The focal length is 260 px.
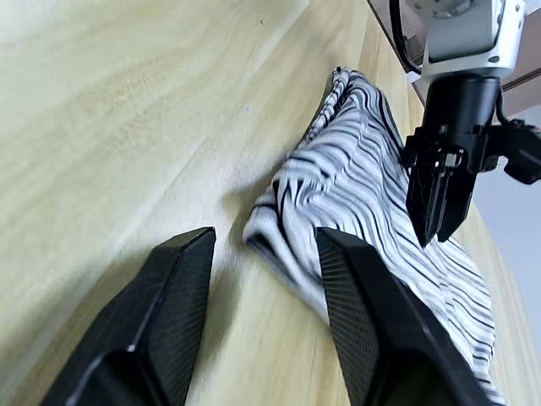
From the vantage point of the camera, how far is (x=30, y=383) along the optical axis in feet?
0.227

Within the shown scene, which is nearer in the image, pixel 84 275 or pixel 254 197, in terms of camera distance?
pixel 84 275

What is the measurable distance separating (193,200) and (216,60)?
3.70 inches

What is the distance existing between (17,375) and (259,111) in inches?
6.40

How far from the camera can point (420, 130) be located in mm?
225

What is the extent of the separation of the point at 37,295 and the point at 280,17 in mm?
257

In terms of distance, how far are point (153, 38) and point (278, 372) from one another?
0.174m

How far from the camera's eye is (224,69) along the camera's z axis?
0.156 meters

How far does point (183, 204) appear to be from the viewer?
0.375ft

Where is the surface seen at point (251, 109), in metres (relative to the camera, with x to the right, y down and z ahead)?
(-0.012, -0.068, 0.163)

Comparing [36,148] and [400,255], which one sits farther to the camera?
[400,255]

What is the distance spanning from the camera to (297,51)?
22.4 cm

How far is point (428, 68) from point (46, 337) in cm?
28.1

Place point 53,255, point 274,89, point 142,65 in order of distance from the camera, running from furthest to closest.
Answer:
point 274,89 > point 142,65 > point 53,255

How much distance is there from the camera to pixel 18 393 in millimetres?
67

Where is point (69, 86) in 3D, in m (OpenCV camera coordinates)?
(-0.076, -0.050, 0.097)

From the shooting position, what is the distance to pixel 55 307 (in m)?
0.077

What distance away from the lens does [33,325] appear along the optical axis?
7.3 centimetres

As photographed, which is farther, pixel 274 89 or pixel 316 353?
pixel 274 89

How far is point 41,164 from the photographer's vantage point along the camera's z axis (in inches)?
3.33

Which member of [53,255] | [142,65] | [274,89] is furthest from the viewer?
[274,89]

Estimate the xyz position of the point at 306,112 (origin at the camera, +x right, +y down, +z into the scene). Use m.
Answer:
(0.029, -0.083, 0.204)

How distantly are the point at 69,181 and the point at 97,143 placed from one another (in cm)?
1.9
